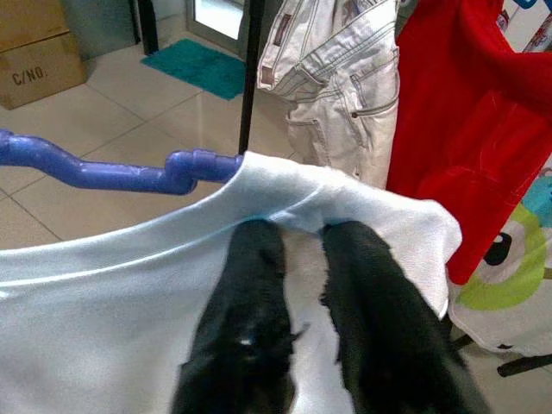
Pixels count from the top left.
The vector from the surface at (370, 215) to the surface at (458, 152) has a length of 46.1 cm.
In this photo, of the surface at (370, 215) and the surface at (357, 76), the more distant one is the surface at (357, 76).
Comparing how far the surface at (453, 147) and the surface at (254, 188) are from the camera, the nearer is the surface at (254, 188).
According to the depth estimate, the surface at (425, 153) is 54.2 cm from the camera.
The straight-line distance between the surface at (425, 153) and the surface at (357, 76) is 17.9 cm.
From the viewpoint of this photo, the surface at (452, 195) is 50.3 cm away.
